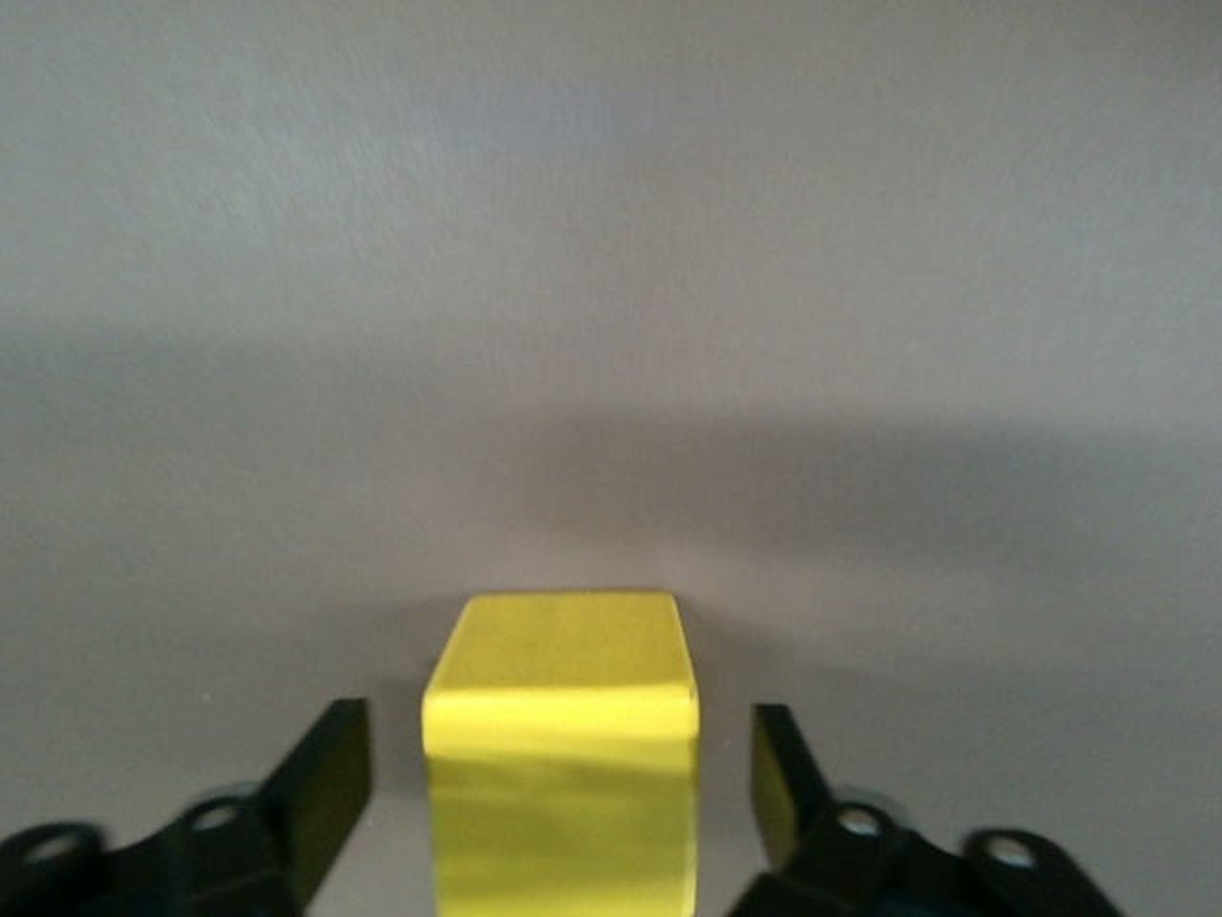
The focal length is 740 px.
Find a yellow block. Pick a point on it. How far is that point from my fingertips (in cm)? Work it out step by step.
Where the fingertips would meet: at (567, 730), depth ≈ 16.4 cm
Yellow block: at (562, 707), depth ≈ 13.3 cm
Forward = object depth - fingertip depth = 13.3 - 16.4 = -3.1 cm
Right of the fingertips ≈ 0.1 cm
Down from the fingertips ≈ -1.5 cm
Total distance = √(forward² + right² + down²) = √((-3.1)² + 0.1² + (-1.5)²) = 3.4 cm
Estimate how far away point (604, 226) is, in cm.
16.3
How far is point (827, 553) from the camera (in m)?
0.176
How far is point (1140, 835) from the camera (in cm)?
18.8
